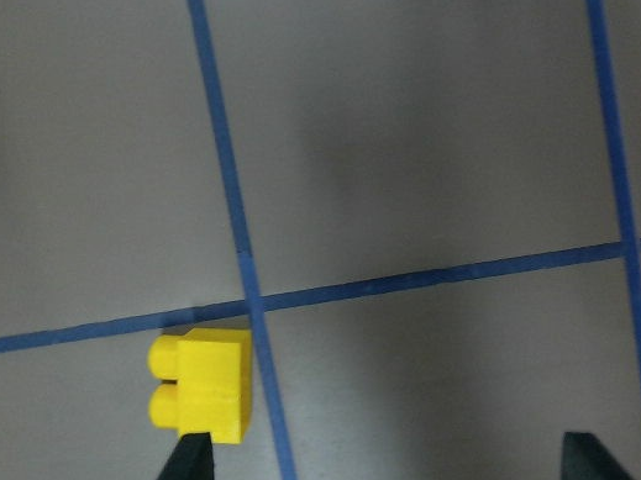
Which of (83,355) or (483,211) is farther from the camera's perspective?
(83,355)

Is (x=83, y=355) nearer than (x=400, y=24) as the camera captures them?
No

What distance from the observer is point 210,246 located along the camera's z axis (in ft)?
1.21

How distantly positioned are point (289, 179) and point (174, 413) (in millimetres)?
159

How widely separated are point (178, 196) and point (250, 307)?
8.4cm

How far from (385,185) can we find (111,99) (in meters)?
0.18

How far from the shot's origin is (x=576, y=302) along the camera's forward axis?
0.36 metres

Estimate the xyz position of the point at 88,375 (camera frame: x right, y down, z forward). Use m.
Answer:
(-0.151, 0.089, 0.382)

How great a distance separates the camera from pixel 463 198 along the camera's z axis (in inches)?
14.07

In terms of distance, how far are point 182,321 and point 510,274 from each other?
213 mm

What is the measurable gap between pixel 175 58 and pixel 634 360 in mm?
349

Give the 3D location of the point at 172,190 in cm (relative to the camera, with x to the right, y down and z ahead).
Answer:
(-9.3, -3.1, 36.7)

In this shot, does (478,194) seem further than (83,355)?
No

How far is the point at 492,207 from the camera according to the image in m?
0.36

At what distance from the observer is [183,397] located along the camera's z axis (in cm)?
34.6

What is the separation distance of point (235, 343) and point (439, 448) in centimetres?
15.3

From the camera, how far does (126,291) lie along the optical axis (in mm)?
375

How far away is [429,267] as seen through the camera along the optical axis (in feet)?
1.19

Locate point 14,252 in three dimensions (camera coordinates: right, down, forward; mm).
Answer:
(-196, 8, 376)

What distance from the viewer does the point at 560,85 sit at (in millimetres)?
348

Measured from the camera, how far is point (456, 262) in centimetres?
36.2
